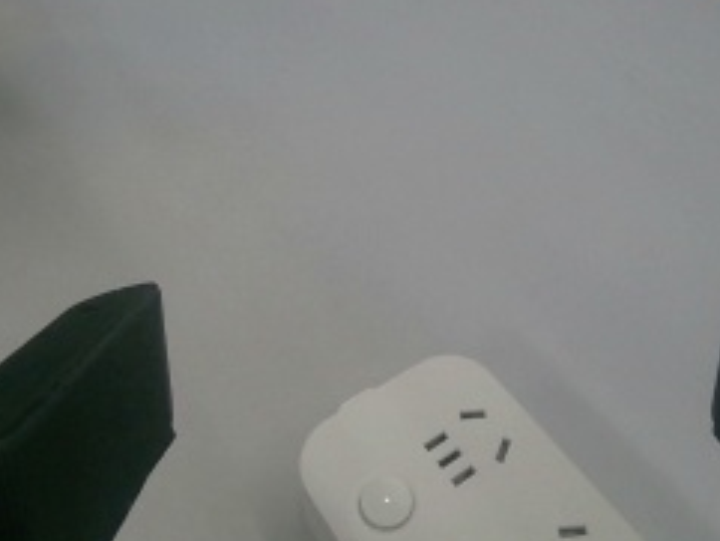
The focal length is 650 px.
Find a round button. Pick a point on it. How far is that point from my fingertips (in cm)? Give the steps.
Where the fingertips would meet: at (423, 321), depth: about 11.2 cm
Round button: at (383, 494), depth: about 17.8 cm
Forward = object depth - fingertip depth = 17.8 - 11.2 = 6.6 cm
Right of the fingertips: about -0.5 cm
Down from the fingertips: about 5.2 cm
Total distance = sqrt(forward^2 + right^2 + down^2) = sqrt(6.6^2 + (-0.5)^2 + 5.2^2) = 8.4 cm
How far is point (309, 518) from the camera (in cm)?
19.0
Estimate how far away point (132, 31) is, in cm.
37.9
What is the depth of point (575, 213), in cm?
29.1
